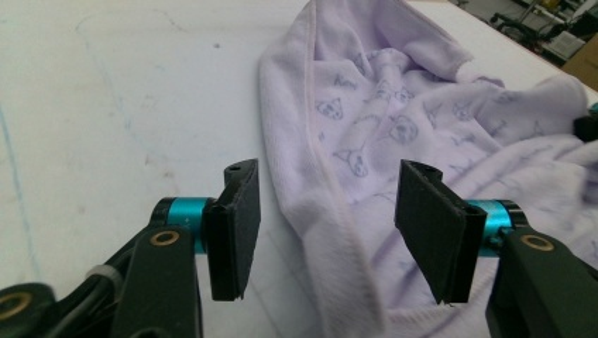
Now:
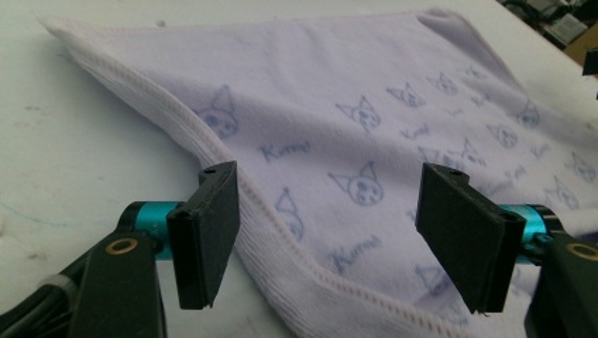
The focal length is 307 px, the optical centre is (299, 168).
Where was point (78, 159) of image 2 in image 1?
[179, 126]
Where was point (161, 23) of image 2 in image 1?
[216, 45]
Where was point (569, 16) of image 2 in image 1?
[565, 33]
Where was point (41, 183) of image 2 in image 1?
[161, 138]
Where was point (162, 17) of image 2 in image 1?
[216, 41]
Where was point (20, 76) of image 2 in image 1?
[137, 79]
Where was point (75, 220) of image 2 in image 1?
[184, 158]
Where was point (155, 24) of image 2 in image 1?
[213, 46]
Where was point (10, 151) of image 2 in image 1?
[141, 120]
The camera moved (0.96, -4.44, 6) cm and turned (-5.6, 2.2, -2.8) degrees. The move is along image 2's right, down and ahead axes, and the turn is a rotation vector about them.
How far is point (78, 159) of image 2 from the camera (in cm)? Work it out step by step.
Same point in image 1: (179, 126)
Lens distortion: small
Without the rotation = (179, 126) rotated by (5.6, -2.2, 2.8) degrees = (166, 88)
Shift in x = 166 - 78 = 88 px
Pixels from centre = 166 - 299 = -133 px
Depth = (focal length * move right - pixels from centre * move ahead) / shift = (307 * 0.96 - (-133) * 6) / 88 = (294.72 - (-798)) / 88 = 1092.72 / 88 = 12.4 cm
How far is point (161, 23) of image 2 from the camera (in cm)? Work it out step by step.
Same point in image 1: (216, 45)
Lens distortion: small
Without the rotation = (216, 45) rotated by (5.6, -2.2, 2.8) degrees = (206, 2)
Shift in x = 206 - 161 = 45 px
Pixels from centre = 206 - 299 = -93 px
Depth = (focal length * move right - pixels from centre * move ahead) / shift = (307 * 0.96 - (-93) * 6) / 45 = (294.72 - (-558)) / 45 = 852.72 / 45 = 18.9 cm
